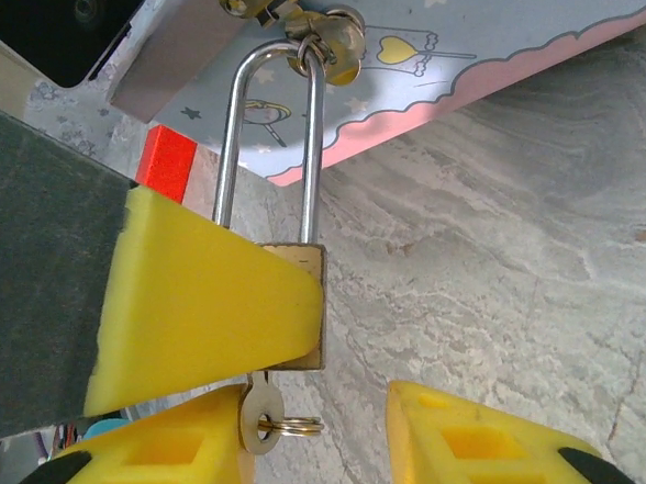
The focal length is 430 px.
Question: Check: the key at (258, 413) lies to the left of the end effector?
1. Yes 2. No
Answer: 1.

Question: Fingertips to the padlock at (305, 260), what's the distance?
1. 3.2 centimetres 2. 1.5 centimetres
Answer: 1.

